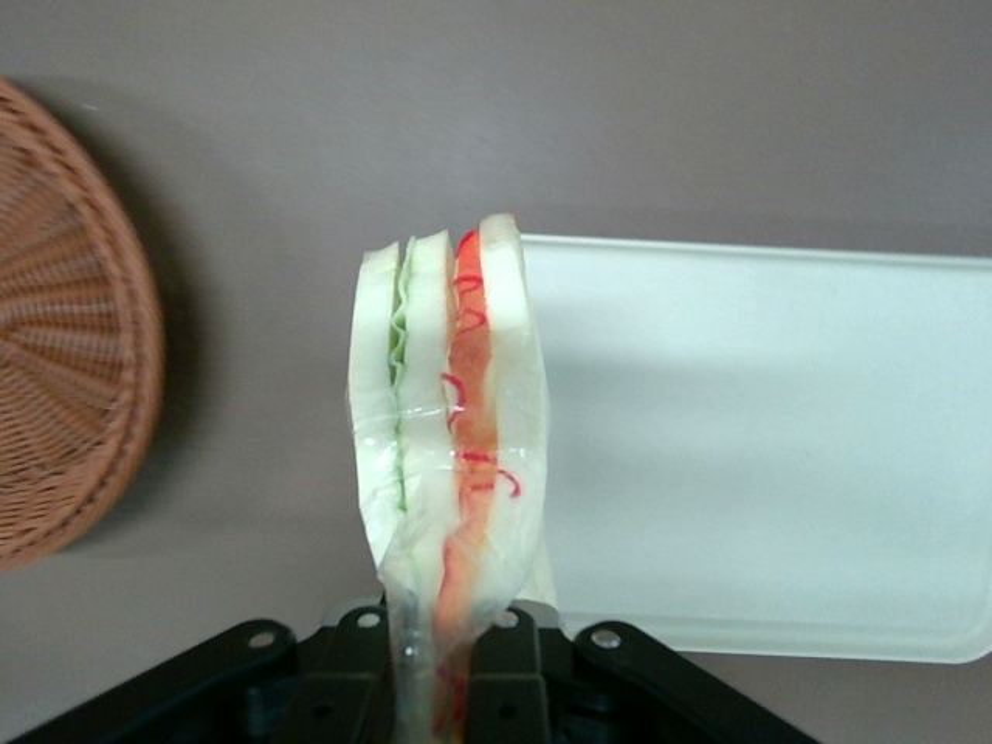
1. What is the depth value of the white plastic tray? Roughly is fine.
38 centimetres
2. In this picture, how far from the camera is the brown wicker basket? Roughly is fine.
35 centimetres
